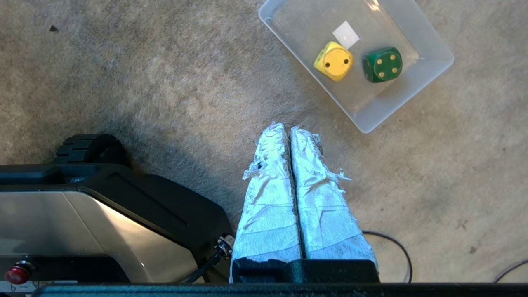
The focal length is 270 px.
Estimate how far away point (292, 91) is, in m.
0.50
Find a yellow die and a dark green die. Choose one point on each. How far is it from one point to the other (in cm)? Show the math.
Yellow die: pixel (333, 61), depth ~ 42.8 cm
Dark green die: pixel (383, 64), depth ~ 43.0 cm
Gap in the image plane ~ 8.0 cm
Depth gap = 43.0 - 42.8 = 0.2 cm
Total distance = sqrt(gap in the image plane**2 + depth gap**2) = sqrt(8.0**2 + 0.2**2) = 8.0 cm
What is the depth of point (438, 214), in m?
0.60
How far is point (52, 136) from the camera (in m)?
0.54
